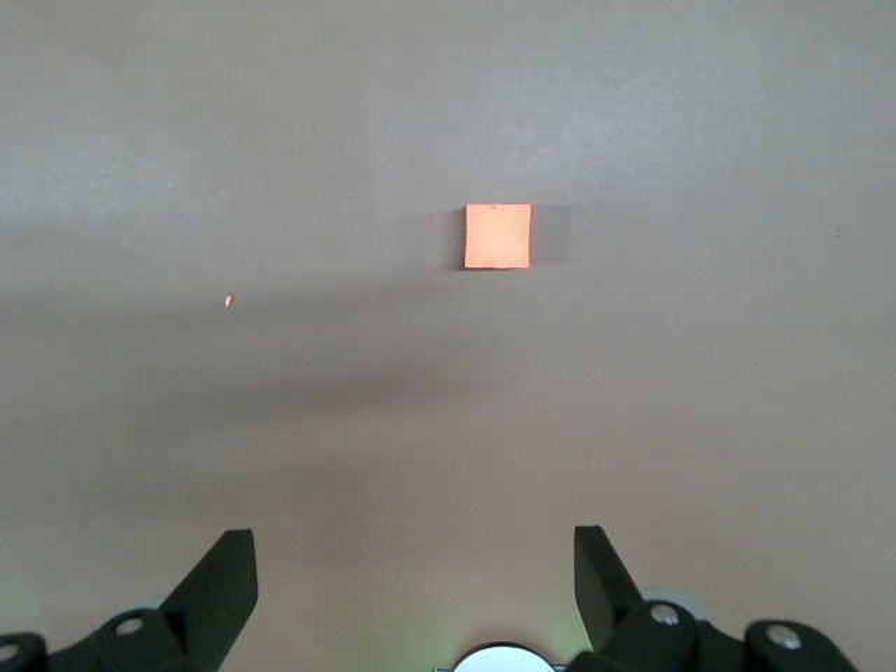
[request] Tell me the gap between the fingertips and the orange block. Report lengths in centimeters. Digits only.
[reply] 40.6
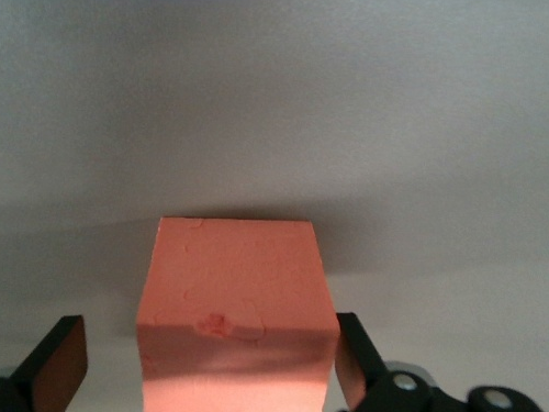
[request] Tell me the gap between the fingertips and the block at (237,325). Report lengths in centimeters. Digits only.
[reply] 4.2
